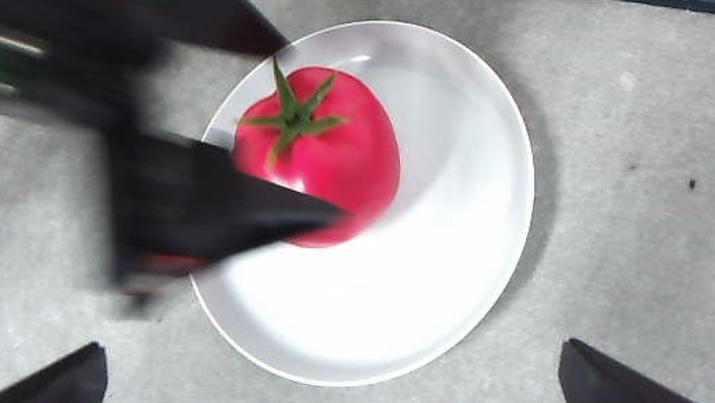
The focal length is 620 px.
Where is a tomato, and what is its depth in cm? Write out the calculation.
Location: (323, 152)
Endpoints: (275, 85), (371, 224)
Span in the image = sqrt((371 - 275)^2 + (224 - 85)^2) = 169 px
Actual span: about 7.4 cm
Depth = focal length * actual span / span in the image = 620 * 7.4 / 169 = 27.1 cm
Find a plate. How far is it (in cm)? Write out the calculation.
Location: (459, 228)
Endpoints: (311, 384), (447, 37)
Span in the image = sqrt((447 - 311)^2 + (384 - 37)^2) = 373 px
Actual span: about 17.8 cm
Depth = focal length * actual span / span in the image = 620 * 17.8 / 373 = 29.6 cm
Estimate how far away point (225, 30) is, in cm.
21.7
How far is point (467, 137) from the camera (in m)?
0.297
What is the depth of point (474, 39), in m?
0.316
